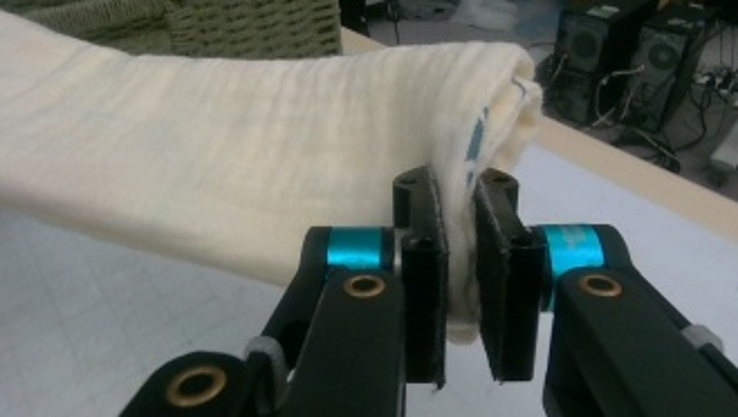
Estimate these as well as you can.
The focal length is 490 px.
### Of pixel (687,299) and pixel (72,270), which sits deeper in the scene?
pixel (72,270)

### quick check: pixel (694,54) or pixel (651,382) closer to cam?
pixel (651,382)

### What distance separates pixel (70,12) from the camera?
12.9 inches

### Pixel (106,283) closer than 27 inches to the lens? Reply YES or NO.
YES

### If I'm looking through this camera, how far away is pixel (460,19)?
96.0 inches

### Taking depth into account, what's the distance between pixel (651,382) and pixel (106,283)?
12.2 inches

